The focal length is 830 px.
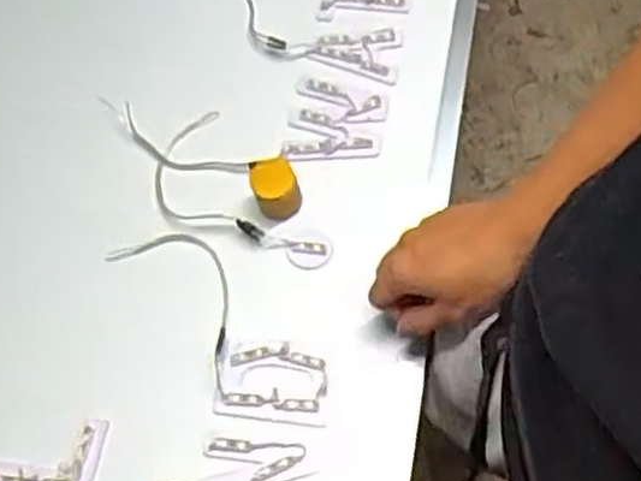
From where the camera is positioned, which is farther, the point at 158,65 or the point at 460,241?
the point at 158,65

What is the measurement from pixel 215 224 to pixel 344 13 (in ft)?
0.727

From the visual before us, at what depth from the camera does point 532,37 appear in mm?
1644

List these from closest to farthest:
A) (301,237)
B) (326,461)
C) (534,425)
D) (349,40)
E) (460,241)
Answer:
1. (534,425)
2. (460,241)
3. (326,461)
4. (301,237)
5. (349,40)

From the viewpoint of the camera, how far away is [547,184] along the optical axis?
48.2 centimetres

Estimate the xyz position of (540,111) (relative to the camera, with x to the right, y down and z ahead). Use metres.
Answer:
(0.420, -0.245, 1.538)

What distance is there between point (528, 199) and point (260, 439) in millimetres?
253

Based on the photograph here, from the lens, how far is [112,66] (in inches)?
28.60

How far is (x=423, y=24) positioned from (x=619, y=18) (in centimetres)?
110.1

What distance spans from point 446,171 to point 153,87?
25.8 cm

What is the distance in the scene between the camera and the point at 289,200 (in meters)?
0.646

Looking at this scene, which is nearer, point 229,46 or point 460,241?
point 460,241

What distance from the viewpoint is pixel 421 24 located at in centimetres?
72.5

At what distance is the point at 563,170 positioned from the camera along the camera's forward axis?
0.474 meters

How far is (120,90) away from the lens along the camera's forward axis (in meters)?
0.720

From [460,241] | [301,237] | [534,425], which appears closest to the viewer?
[534,425]

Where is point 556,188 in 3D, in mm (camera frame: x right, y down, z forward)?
(139, -30, 478)

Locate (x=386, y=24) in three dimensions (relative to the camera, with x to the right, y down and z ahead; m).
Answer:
(0.058, -0.190, 0.722)

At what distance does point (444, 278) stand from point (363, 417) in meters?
0.136

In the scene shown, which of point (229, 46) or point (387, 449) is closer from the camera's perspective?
point (387, 449)

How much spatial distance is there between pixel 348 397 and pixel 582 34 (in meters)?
1.274

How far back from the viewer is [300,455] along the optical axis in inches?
23.43

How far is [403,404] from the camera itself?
605 mm
